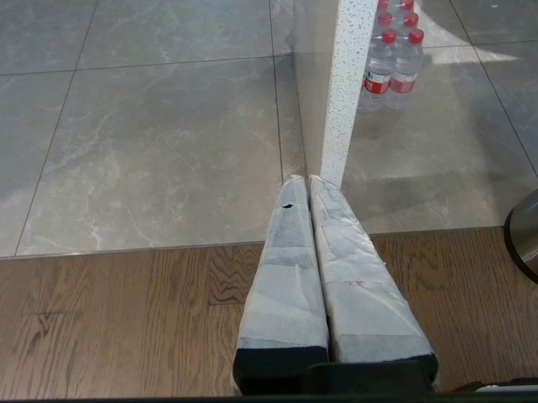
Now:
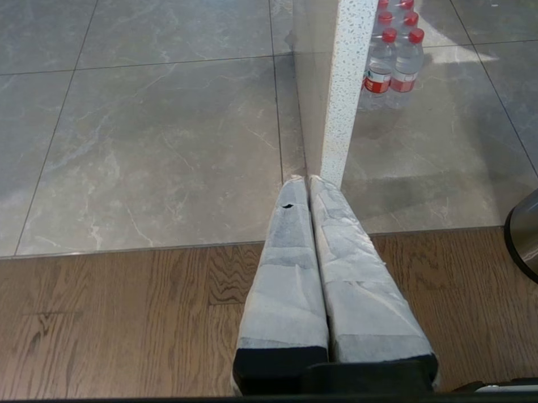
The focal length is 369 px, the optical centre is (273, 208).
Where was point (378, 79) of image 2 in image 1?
[378, 80]
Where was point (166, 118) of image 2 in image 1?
[167, 118]
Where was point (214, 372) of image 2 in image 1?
[214, 372]
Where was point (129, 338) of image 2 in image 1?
[129, 338]
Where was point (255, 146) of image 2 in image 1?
[255, 146]
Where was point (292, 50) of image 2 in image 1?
[292, 50]
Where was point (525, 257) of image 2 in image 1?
[525, 257]
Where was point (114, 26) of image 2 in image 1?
[114, 27]
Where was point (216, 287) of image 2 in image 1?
[216, 287]
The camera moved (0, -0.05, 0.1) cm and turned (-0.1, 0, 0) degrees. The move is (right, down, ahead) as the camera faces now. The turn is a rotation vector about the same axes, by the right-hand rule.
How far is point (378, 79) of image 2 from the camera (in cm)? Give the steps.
In image 1: (378, 80)
Lens distortion: small
With the camera's turn undone = (378, 80) rotated by (0.1, 0, 0) degrees = (378, 79)
Disparity in x = 378 - 378 = 0 px, too small to triangulate
Depth ≈ 90.6 cm
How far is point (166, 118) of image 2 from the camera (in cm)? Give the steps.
In image 1: (167, 118)
Lens distortion: small
With the camera's turn undone = (167, 118) rotated by (0.1, 0, 0) degrees = (167, 117)
Disparity in x = 167 - 166 = 1 px, too small to triangulate
Depth ≈ 100.3 cm
